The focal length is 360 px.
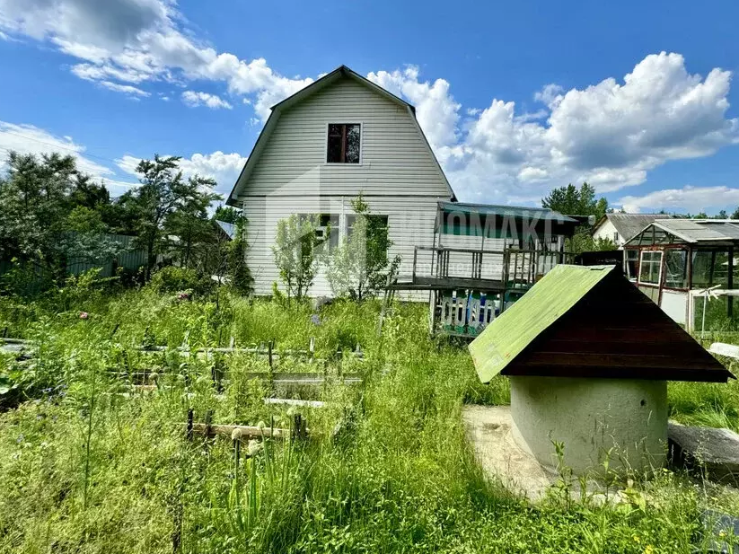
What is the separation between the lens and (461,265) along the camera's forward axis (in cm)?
1284

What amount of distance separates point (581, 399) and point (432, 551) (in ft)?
5.48

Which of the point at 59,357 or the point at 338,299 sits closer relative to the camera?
the point at 59,357

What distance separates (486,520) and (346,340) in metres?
4.87

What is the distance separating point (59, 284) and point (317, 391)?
11005mm

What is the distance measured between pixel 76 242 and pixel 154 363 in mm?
9491

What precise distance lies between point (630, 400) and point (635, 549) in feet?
3.99

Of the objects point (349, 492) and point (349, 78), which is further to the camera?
point (349, 78)

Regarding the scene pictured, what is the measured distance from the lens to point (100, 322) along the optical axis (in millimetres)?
7220

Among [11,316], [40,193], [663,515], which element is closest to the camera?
[663,515]

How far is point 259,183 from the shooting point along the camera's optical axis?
46.2ft

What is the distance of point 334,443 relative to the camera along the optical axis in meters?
3.28

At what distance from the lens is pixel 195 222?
1686cm

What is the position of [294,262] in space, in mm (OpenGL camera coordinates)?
(-2291, 512, -11522)

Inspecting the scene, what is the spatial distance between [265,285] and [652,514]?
13220mm

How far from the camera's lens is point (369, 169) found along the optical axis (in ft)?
43.1

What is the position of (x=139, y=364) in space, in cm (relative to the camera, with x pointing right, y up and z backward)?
(-301, -113, -516)

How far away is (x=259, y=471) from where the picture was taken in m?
2.72

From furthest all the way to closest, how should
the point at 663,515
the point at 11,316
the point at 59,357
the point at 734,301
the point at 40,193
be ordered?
the point at 40,193
the point at 734,301
the point at 11,316
the point at 59,357
the point at 663,515

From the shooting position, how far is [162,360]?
506 cm

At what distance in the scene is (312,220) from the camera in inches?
540

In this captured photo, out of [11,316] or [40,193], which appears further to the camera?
[40,193]

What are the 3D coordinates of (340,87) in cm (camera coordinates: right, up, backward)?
(-101, 723, -1325)
